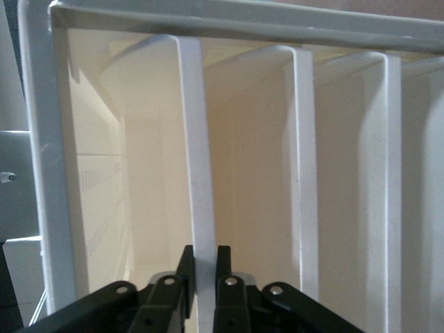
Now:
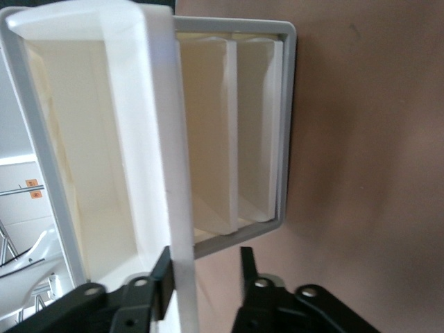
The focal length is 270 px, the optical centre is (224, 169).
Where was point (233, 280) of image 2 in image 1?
out of view
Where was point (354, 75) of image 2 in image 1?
out of view
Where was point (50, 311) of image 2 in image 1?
on the gripper
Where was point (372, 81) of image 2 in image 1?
out of view
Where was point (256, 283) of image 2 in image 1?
on the gripper
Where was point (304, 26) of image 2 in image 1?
out of view
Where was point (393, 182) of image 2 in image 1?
out of view
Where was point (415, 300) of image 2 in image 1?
out of view
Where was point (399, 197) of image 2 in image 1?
out of view
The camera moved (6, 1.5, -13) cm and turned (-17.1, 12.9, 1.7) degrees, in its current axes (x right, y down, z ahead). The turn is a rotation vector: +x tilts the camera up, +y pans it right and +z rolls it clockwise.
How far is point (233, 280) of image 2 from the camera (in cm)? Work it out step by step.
Same point in image 1: out of view, so can't triangulate
Estimated depth: about 62.6 cm
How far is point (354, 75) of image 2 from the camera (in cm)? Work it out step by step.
Same point in image 1: out of view, so can't triangulate
Estimated depth: about 26.9 cm
